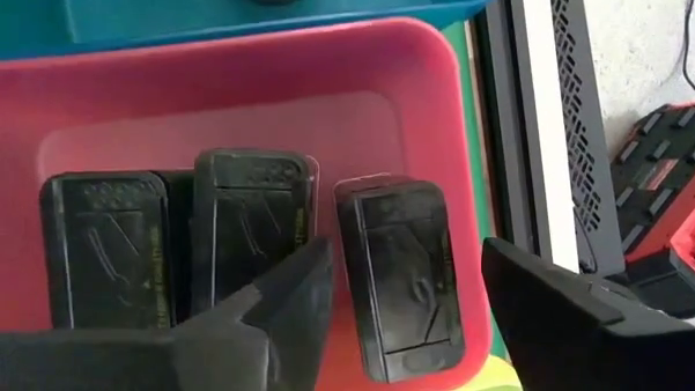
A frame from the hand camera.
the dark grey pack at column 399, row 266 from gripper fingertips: 0.2 inches.
